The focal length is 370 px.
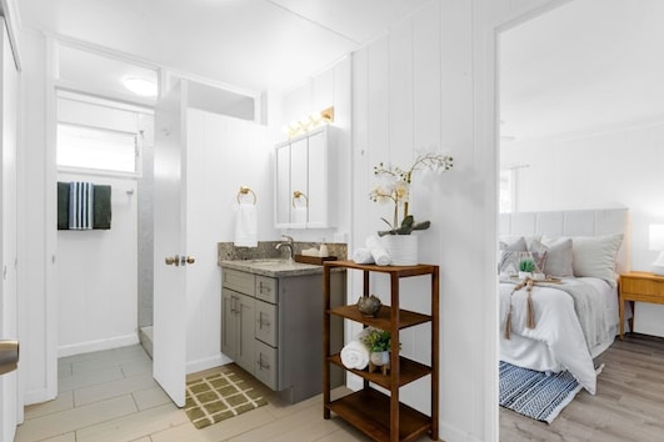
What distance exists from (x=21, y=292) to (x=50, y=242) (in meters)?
0.35

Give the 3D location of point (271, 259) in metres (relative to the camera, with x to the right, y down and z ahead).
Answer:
(-0.54, 0.35, 3.37)

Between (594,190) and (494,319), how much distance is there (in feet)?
11.8

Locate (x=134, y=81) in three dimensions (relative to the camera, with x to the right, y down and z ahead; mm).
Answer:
(-1538, -1082, 2977)

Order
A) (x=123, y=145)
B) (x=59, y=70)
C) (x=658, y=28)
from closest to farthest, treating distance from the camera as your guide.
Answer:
(x=658, y=28), (x=59, y=70), (x=123, y=145)

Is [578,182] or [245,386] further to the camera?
[578,182]

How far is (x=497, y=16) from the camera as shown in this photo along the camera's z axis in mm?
1794

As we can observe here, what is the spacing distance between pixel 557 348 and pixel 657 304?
2033 millimetres

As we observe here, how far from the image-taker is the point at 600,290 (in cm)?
345

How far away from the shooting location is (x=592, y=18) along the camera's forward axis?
2.26m

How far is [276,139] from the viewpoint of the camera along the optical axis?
136 inches

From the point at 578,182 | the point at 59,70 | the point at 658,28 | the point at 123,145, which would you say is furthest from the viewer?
the point at 578,182

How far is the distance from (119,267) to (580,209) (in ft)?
17.1

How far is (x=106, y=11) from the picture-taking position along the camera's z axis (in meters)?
2.31

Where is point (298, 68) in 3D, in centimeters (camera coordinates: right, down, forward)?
(-26, -121, 299)

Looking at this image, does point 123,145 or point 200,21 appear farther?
point 123,145

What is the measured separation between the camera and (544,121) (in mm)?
4155

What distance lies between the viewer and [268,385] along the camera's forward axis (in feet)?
7.96

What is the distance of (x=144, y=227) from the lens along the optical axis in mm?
3798

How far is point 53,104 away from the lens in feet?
8.40

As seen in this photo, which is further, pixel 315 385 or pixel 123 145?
pixel 123 145

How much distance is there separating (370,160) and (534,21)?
1330mm

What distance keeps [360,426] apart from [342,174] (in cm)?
168
